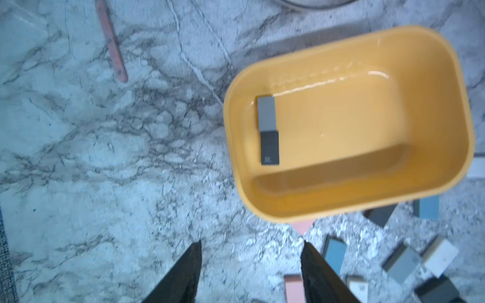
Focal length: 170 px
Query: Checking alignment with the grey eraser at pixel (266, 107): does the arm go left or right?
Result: My answer: right.
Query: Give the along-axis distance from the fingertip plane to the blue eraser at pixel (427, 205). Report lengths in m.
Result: About 0.11 m along the axis.
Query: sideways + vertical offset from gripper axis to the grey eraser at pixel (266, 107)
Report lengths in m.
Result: It's 0.03 m right and 0.04 m up in the gripper's frame.
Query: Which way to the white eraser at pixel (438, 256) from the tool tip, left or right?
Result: Right, as far as I can tell.
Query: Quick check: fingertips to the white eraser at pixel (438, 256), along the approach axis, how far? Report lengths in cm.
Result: It's 8 cm.
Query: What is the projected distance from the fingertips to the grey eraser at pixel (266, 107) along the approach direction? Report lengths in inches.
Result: Around 7 in to go.
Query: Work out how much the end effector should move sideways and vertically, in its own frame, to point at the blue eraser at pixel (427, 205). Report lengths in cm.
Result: Move 23 cm right and 7 cm down.
